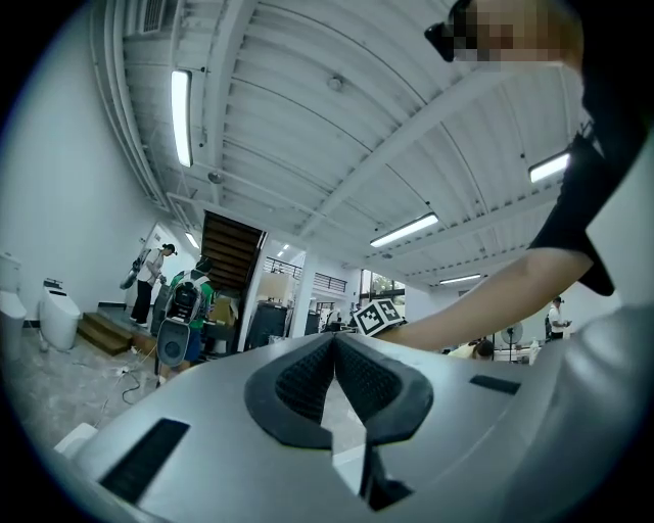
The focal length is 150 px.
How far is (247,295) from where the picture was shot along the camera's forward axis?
9.065ft

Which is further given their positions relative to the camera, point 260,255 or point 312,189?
point 260,255

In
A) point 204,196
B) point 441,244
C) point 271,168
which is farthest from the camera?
point 441,244

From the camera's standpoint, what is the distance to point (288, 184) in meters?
2.06

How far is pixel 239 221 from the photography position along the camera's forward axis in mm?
2648

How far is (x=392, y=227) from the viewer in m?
2.62

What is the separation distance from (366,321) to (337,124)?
5.573ft

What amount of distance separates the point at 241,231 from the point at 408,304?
5.86 metres

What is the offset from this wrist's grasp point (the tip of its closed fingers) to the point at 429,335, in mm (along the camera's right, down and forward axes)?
(188, 95, 144)

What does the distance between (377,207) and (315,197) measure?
0.97 m

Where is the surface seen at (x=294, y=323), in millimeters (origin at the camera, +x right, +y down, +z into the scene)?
(-624, 1127, 2603)

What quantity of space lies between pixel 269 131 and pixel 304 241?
6.856 ft

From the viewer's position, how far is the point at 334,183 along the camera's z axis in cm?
194.4

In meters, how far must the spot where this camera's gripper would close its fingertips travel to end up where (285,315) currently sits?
3.01

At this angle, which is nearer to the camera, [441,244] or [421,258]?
[441,244]

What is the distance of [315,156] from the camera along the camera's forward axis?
1595 millimetres

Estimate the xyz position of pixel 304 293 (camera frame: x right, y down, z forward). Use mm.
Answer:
(-484, 627, 2834)

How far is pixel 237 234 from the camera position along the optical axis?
120.49 inches

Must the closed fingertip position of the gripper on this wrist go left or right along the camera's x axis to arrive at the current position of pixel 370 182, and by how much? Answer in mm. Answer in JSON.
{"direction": "right", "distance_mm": 513}

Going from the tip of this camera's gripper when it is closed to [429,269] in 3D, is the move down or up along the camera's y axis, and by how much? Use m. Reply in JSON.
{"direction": "down", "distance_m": 0.202}

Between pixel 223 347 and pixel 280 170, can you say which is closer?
pixel 280 170

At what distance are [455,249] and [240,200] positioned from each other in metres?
4.47

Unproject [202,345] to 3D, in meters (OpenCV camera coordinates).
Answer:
(-2.001, 1.351, 1.837)

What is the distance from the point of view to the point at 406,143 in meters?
1.10

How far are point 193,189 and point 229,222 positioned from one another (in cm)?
96.4

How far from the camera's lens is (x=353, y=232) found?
295.4cm

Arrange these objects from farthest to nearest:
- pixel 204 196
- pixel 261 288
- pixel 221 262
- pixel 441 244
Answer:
pixel 261 288, pixel 221 262, pixel 441 244, pixel 204 196
